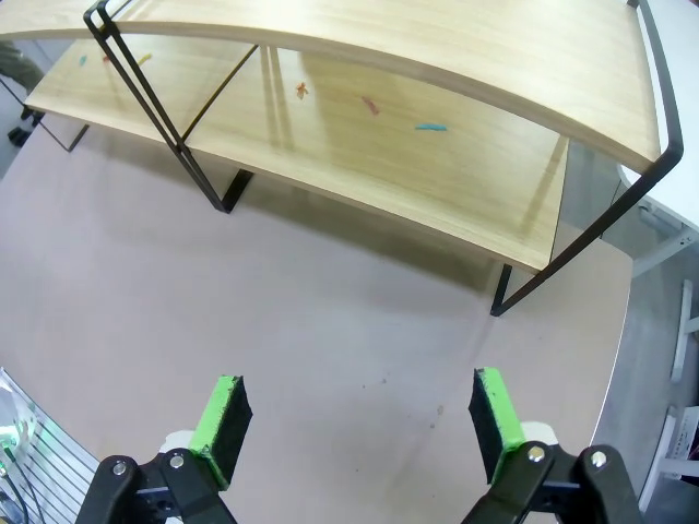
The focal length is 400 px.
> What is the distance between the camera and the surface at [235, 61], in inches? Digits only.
17.2
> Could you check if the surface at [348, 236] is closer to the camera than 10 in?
no
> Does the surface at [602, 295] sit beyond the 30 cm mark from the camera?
yes
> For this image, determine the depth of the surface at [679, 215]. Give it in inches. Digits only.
19.3
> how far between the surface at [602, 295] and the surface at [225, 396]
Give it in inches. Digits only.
21.0
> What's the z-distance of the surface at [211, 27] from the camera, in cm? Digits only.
21.1
